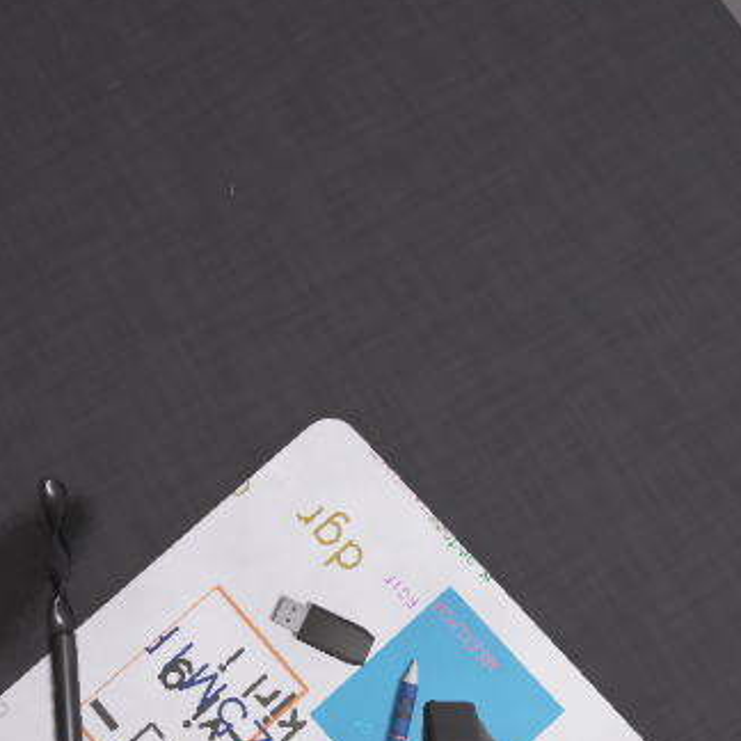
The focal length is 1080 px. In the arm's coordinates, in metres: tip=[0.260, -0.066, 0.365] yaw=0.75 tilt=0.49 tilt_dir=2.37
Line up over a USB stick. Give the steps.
USB stick: pixel (325, 632)
Where the gripper would land: (297, 700)
Error right in the image ≈ 0.012 m
Error up in the image ≈ 0.028 m
Image right, in the arm's axes = (cos(yaw), sin(yaw)) = (cos(0.75), sin(0.75)) = (0.732, 0.682)
Image up, in the arm's axes = (-sin(yaw), cos(yaw)) = (-0.682, 0.732)
Move = error right × image right + error up × image up = 0.012 × (0.732, 0.682) + 0.028 × (-0.682, 0.732) = (-0.010, 0.029) m
Goal = tip + move = (0.260, -0.066) + (-0.010, 0.029) = (0.250, -0.037) m
Distance to move = √((-0.010)² + 0.029²) = 0.031 m
Already lined up (within 0.02 m)? 0.031 ≥ 0.02, so no
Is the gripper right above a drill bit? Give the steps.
Drill bit: pixel (62, 632)
Where the gripper would land: (297, 700)
Error right in the image ≈ -0.100 m
Error up in the image ≈ 0.025 m
Image right, in the arm's axes = (cos(yaw), sin(yaw)) = (cos(0.75), sin(0.75)) = (0.732, 0.682)
Image up, in the arm's axes = (-sin(yaw), cos(yaw)) = (-0.682, 0.732)
Move = error right × image right + error up × image up = -0.100 × (0.732, 0.682) + 0.025 × (-0.682, 0.732) = (-0.090, -0.050) m
Goal = tip + move = (0.260, -0.066) + (-0.090, -0.050) = (0.170, -0.116) m
Distance to move = √((-0.090)² + (-0.050)²) = 0.103 m
Lined up (within 0.02 m)? 0.103 ≥ 0.02, so no
